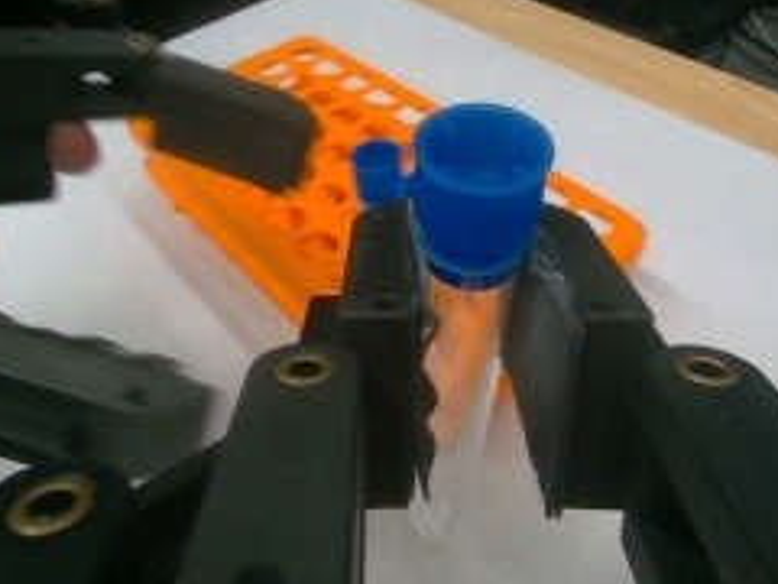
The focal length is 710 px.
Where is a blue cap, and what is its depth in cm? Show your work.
Pixel: (484, 147)
Edge pixels: (465, 287), (490, 103)
Size in pixels = sqrt((490 - 465)**2 + (287 - 103)**2) = 186 px
Actual size ~ 2.0 cm
Depth = focal length * actual size / size in pixels = 710 * 2.0 / 186 = 7.6 cm
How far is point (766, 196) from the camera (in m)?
0.362
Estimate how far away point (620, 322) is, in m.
0.071
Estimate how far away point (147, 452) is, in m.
0.119
